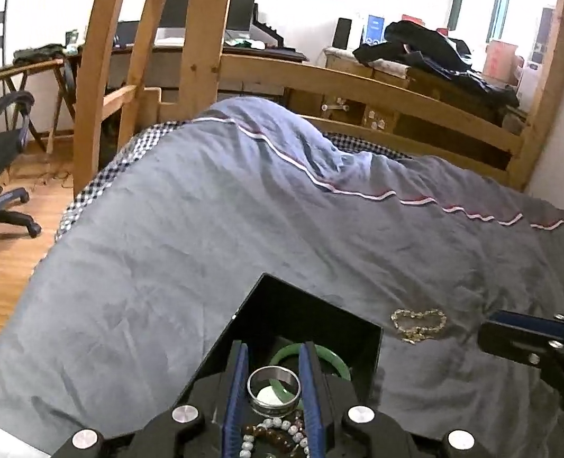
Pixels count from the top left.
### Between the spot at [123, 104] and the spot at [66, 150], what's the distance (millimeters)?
1631

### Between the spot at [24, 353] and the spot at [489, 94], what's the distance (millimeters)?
1213

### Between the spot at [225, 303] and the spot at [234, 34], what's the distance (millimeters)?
1753

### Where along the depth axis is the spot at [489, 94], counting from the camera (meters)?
0.841

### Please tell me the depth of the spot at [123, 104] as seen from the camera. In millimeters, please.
643

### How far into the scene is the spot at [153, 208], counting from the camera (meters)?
0.343

